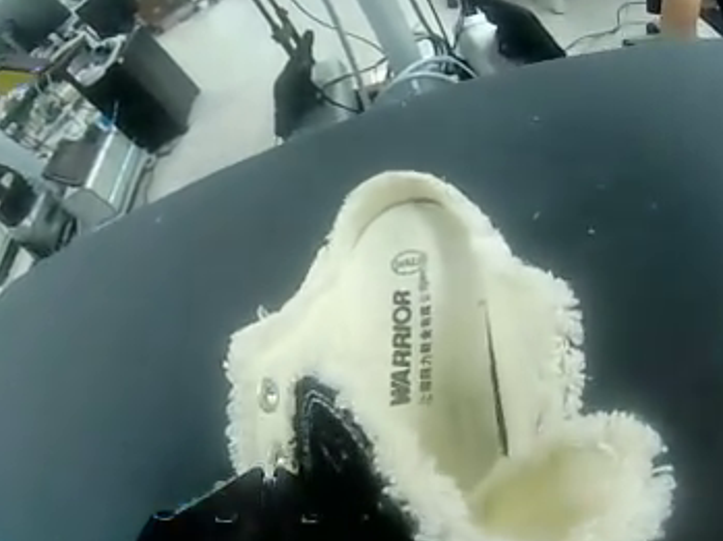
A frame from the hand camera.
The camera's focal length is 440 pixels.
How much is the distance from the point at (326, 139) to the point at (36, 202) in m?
2.17 meters

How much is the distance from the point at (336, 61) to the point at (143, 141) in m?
1.25 meters

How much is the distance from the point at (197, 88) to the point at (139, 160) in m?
0.63 meters

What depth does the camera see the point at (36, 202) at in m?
1.76 meters

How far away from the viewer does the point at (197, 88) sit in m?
2.20 meters

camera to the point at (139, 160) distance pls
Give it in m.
1.86 meters

